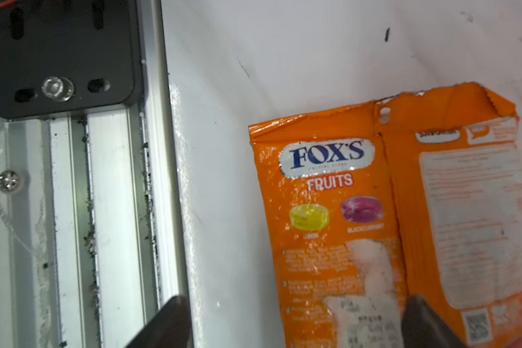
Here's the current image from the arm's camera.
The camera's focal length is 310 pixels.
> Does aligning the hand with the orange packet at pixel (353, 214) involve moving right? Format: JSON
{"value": true}
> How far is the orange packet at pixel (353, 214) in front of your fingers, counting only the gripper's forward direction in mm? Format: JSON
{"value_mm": 52}
